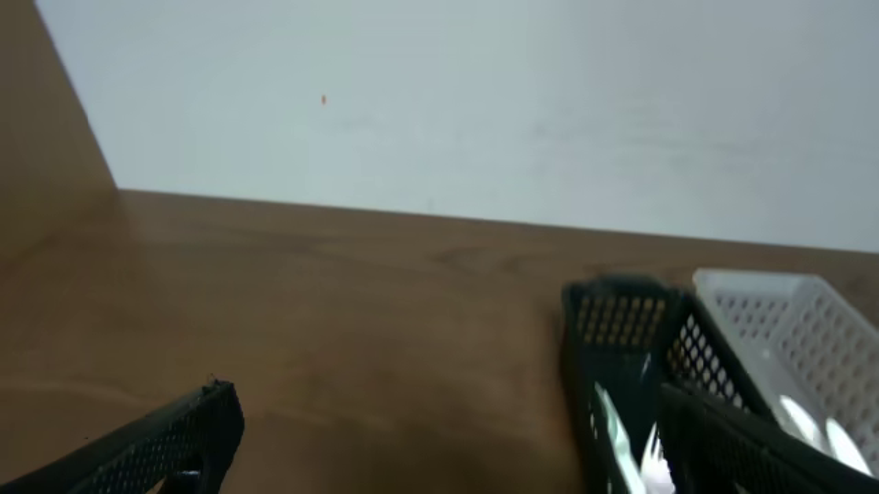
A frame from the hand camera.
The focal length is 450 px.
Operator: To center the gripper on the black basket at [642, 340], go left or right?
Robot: right
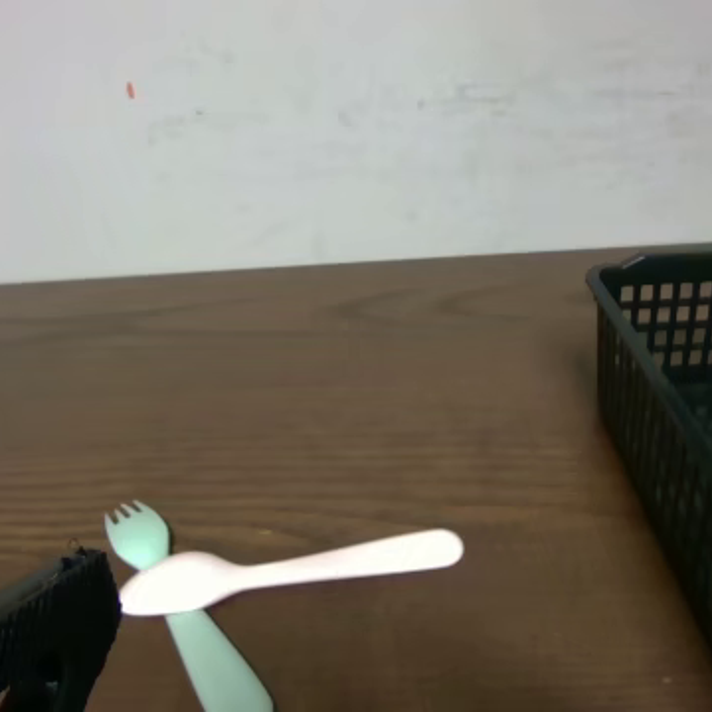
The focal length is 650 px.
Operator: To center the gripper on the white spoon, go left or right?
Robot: left
